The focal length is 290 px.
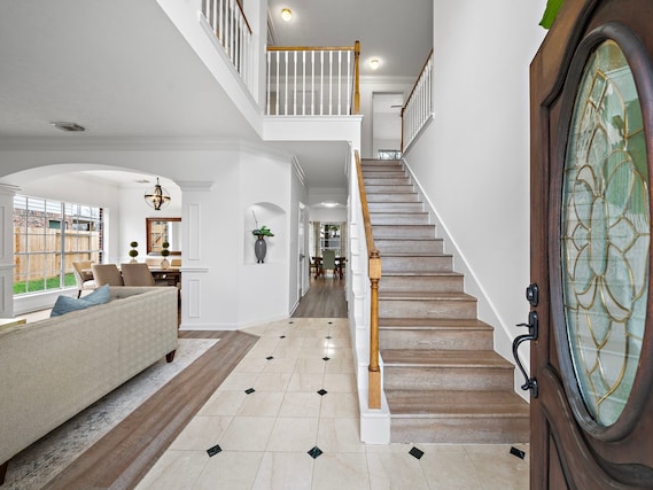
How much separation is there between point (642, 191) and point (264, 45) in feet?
15.8

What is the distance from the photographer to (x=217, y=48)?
2.62 metres

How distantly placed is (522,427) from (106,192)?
30.0ft

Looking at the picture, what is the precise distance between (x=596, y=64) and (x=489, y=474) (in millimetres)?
1994

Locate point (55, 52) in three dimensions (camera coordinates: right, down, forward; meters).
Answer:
(-1.99, -1.42, 2.24)

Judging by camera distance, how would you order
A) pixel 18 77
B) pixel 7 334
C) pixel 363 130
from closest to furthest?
pixel 7 334, pixel 18 77, pixel 363 130

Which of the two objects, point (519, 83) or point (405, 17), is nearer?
point (519, 83)

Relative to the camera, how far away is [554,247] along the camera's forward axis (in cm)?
77

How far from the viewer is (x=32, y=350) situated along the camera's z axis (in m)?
1.76

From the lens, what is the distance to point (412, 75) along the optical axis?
669 centimetres

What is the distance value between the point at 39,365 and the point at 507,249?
3.11 m

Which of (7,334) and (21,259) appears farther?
(21,259)

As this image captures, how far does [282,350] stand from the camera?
11.2 ft

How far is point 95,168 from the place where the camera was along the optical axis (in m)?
4.55

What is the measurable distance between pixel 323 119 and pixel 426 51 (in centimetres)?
362

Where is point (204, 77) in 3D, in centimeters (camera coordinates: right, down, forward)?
(-104, -144, 257)

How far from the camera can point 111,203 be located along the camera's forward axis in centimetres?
766

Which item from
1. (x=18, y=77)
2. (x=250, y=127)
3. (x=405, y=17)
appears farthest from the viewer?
(x=405, y=17)

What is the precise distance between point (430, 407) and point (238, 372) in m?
1.85

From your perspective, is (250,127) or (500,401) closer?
(500,401)

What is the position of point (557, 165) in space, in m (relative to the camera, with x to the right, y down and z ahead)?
(0.61, -0.21, 0.75)

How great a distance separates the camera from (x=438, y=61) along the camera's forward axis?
3.64m

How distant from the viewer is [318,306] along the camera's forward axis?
5572 millimetres
